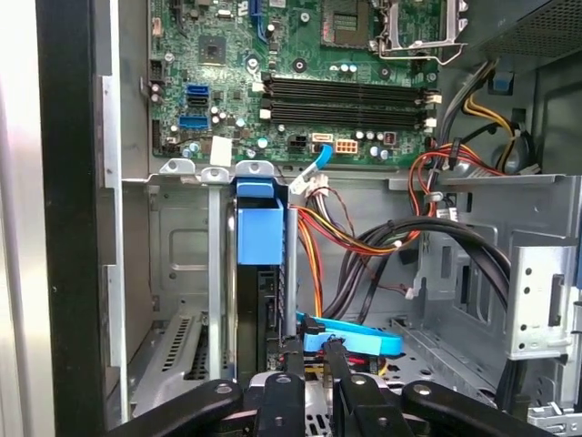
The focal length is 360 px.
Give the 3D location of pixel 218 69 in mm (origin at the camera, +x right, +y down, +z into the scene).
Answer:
(-60, -127, 296)

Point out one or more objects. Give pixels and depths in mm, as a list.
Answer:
- disk (259,300): 178 mm

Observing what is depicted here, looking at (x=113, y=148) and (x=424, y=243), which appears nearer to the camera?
(x=113, y=148)

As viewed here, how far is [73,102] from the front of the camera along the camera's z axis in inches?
5.42

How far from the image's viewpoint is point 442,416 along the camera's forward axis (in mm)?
101

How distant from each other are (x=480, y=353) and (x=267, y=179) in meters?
0.214

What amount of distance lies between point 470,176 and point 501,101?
0.106 m

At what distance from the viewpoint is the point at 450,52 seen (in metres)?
0.304

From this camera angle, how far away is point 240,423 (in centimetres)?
10.2

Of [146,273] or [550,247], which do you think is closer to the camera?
[550,247]

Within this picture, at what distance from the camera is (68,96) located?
137mm

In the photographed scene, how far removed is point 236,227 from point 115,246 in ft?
0.174

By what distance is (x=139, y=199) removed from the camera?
0.906 feet

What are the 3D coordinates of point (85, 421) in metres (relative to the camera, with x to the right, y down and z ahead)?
(-0.086, 0.083, 0.149)

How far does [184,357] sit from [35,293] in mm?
172

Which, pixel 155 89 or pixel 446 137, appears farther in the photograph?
pixel 446 137

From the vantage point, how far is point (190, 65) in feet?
0.959

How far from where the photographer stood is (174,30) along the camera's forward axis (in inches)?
11.35
